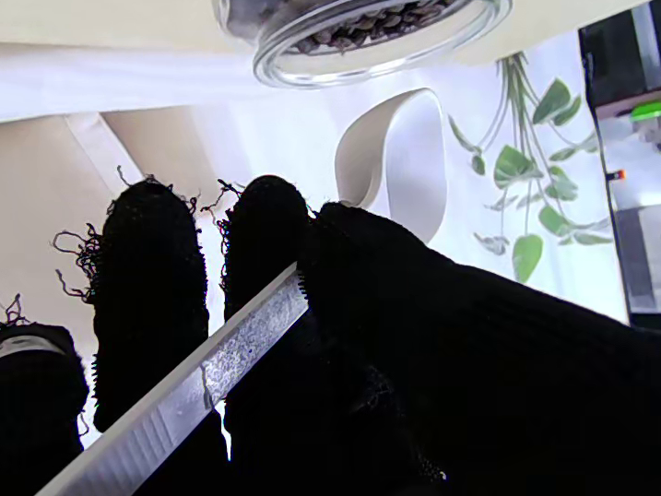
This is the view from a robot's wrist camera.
closer to viewer point (29, 237) vs point (513, 44): point (29, 237)
point (628, 69) camera range: 254.9 centimeters
point (627, 52) camera distance: 253.6 centimeters
sensor-to-point (82, 203) distance: 41.8 centimeters
point (601, 296) / point (82, 203) distance: 101.2 centimeters
camera depth of point (212, 162): 51.6 centimeters
